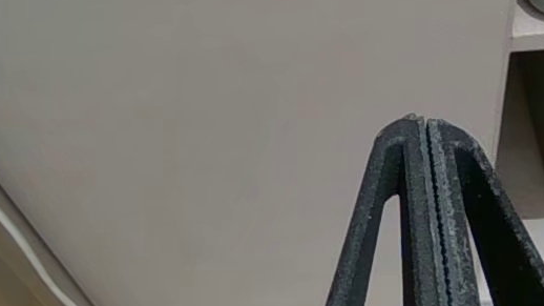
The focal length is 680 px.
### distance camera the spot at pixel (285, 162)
Roughly 0.537 meters

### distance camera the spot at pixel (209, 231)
Roughly 0.607 meters

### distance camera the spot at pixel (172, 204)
Roughly 0.576 meters

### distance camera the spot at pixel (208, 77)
Roughly 0.468 meters

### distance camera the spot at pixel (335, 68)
Roughly 0.461 meters

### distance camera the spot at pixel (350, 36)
Roughly 0.440 meters

